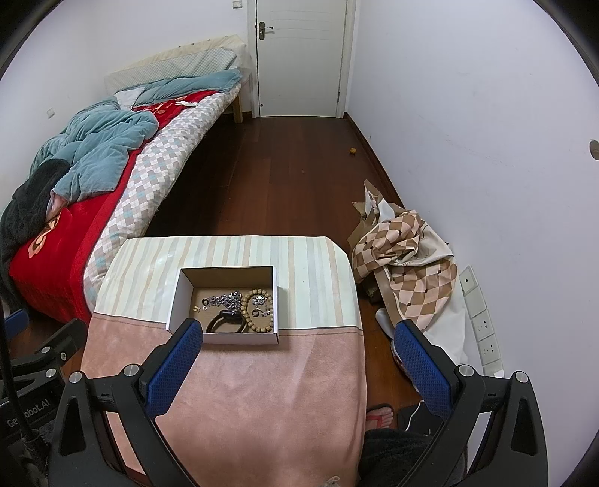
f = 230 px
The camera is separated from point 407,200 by 112 centimeters.
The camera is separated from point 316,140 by 174 centimeters.
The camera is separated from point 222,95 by 126 centimeters.
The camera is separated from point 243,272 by 40 centimeters.
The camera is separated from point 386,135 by 127 centimeters.
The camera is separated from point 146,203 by 60 centimeters.
